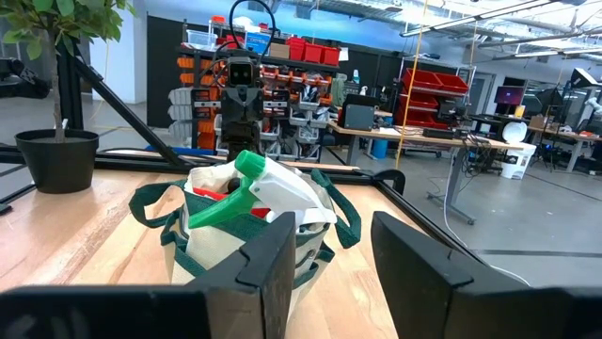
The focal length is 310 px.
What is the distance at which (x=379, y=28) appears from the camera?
487.7 centimetres

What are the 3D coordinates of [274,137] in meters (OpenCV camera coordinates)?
(-0.206, -0.251, 2.305)

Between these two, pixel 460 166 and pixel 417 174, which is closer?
pixel 460 166

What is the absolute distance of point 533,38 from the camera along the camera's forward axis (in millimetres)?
4925

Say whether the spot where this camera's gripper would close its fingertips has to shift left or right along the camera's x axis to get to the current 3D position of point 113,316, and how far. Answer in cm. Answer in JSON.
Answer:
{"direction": "left", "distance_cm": 3.3}

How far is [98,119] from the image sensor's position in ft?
12.413

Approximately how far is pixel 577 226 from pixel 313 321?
3887mm

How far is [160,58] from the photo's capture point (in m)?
3.535

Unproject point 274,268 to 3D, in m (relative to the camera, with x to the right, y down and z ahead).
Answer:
(-0.006, 0.022, 0.068)

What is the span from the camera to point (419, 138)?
2377 mm

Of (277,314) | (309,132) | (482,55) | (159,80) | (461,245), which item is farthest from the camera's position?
(482,55)

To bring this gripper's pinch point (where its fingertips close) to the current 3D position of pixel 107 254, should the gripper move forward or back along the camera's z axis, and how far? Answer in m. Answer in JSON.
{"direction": "forward", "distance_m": 0.286}

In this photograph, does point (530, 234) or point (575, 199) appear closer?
point (530, 234)

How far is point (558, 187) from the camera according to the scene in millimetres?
4420

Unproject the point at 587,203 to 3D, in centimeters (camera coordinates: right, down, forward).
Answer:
(362.9, 41.4, 383.3)

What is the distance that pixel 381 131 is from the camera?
235.4 centimetres

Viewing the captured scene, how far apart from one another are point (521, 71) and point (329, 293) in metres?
6.422

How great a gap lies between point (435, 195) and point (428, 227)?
294.8cm

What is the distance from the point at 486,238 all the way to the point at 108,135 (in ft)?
12.903

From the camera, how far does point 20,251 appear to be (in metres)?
0.379

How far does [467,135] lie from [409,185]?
1001 millimetres

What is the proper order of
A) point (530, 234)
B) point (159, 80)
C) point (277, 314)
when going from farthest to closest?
point (159, 80) → point (530, 234) → point (277, 314)

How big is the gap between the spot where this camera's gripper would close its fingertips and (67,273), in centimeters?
38.6

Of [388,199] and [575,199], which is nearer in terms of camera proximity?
[388,199]

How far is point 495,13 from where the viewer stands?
4413mm

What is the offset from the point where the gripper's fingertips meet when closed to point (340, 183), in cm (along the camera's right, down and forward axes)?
(9.0, 1.3, 69.0)

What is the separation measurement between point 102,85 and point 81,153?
6.87 inches
